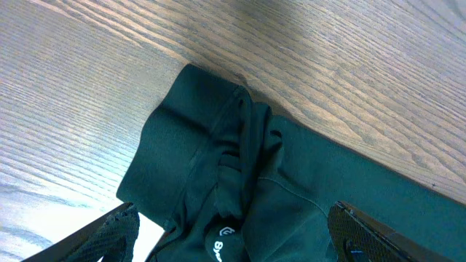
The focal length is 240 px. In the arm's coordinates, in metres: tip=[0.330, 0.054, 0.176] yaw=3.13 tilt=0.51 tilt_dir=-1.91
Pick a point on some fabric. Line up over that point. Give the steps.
Fabric: pixel (234, 169)
Spot straight below the gripper: (206, 164)
Error right in the image ≈ 0.029 m
Error up in the image ≈ -0.005 m
Image right, in the arm's axes = (cos(yaw), sin(yaw)) = (cos(3.13), sin(3.13)) = (-1.000, 0.012)
Image up, in the arm's axes = (-sin(yaw), cos(yaw)) = (-0.012, -1.000)
Move = error right · image right + error up · image up = 0.029 · (-1.000, 0.012) + (-0.005) · (-0.012, -1.000) = (-0.029, 0.005) m
Goal = tip + move = (0.330, 0.054) + (-0.029, 0.005) = (0.301, 0.059) m
Length of the move = √((-0.029)² + 0.005²) = 0.029 m
Already lined up (within 0.02 m)? 0.029 ≥ 0.02, so no
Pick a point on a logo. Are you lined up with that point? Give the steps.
Logo: pixel (227, 230)
Spot straight below the gripper: (206, 164)
Error right in the image ≈ 0.024 m
Error up in the image ≈ -0.072 m
Image right, in the arm's axes = (cos(yaw), sin(yaw)) = (cos(3.13), sin(3.13)) = (-1.000, 0.012)
Image up, in the arm's axes = (-sin(yaw), cos(yaw)) = (-0.012, -1.000)
Move = error right · image right + error up · image up = 0.024 · (-1.000, 0.012) + (-0.072) · (-0.012, -1.000) = (-0.023, 0.072) m
Goal = tip + move = (0.330, 0.054) + (-0.023, 0.072) = (0.307, 0.126) m
Length of the move = √((-0.023)² + 0.072²) = 0.076 m
Lined up (within 0.02 m)? 0.076 ≥ 0.02, so no
